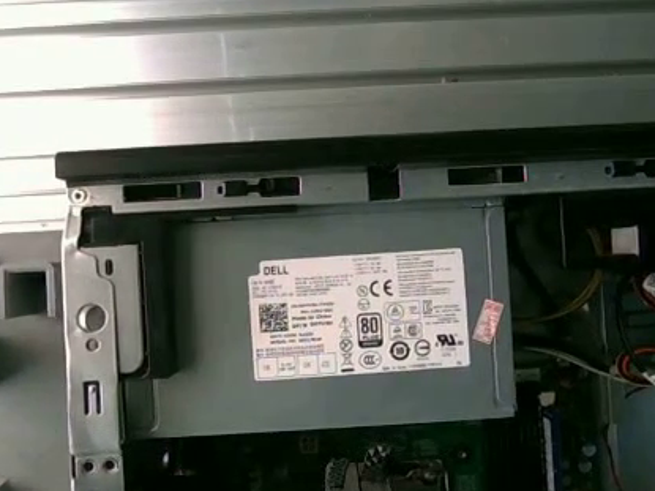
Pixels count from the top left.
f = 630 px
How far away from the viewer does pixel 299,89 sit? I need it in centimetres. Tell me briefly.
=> About 38.4 cm.
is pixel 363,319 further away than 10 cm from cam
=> yes
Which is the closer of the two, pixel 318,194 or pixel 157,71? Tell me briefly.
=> Pixel 318,194, by the look of it.
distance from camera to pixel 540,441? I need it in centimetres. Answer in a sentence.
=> It's roughly 35.3 cm from the lens.
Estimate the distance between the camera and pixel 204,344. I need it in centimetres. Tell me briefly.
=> 22.1 cm or so.
